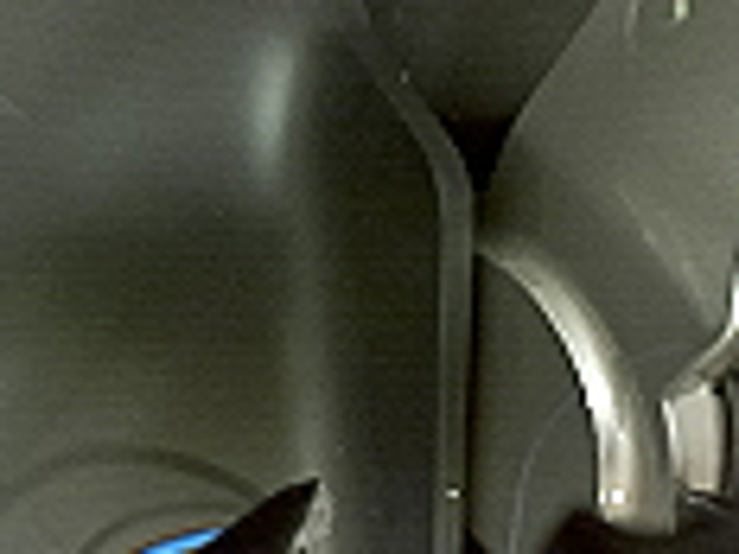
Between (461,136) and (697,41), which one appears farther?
(461,136)

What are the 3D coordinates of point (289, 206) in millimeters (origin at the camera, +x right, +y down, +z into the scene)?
(-23, -21, 169)

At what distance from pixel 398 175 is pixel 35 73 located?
0.091m

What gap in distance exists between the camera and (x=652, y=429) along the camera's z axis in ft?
0.433

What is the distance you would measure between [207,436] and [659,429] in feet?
0.406

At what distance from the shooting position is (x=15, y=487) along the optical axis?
0.486 feet

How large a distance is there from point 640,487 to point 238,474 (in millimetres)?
115

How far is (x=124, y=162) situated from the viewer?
15.0cm

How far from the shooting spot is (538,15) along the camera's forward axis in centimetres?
24.3

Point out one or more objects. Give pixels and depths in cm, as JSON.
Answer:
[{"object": "curved metal bar", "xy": [608, 391], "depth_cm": 13.5}]

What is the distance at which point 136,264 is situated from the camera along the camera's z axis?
0.155 metres

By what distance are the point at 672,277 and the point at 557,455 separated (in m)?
0.055

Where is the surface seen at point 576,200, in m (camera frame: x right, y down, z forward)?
(0.052, -0.019, 0.142)

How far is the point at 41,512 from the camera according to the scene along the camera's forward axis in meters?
0.152

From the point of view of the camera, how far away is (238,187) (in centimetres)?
16.4

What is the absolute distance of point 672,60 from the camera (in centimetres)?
12.2

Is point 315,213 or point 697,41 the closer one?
point 697,41

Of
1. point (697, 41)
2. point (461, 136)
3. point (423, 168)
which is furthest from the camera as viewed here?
point (461, 136)
